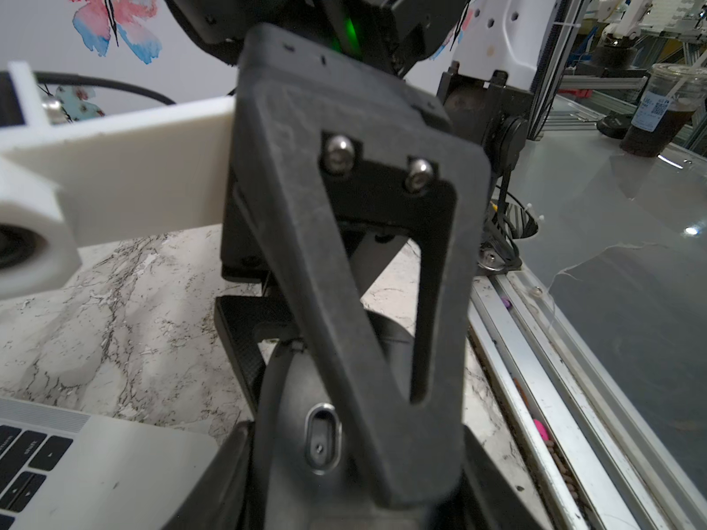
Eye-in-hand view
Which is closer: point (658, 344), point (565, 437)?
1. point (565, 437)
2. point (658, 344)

1.

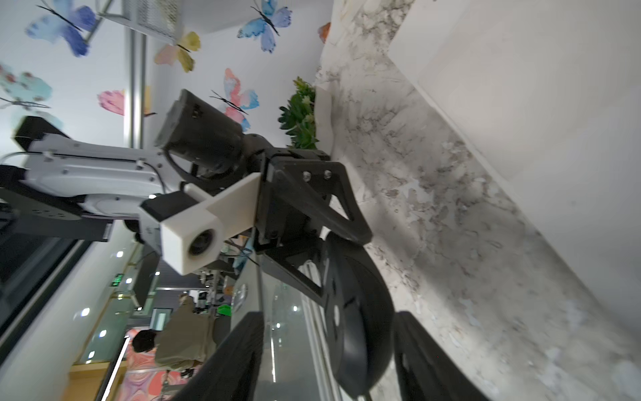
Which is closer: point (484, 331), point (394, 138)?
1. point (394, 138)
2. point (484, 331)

2.

